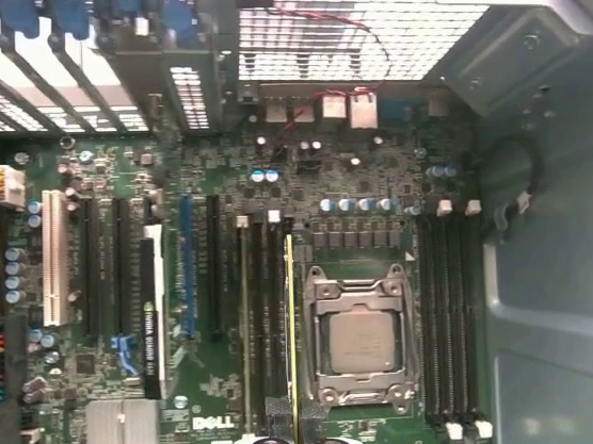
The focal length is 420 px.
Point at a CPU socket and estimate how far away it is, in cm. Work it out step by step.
Position in the image: (358, 340)
Edge pixels: (359, 280), (359, 404)
Span in the image = 404 - 280 = 124 px
Real span ≈ 8.3 cm
Depth = focal length × real span / span in the image = 420 × 8.3 / 124 = 28.1 cm
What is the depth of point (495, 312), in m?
0.29
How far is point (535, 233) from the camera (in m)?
0.25
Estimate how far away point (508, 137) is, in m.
0.26
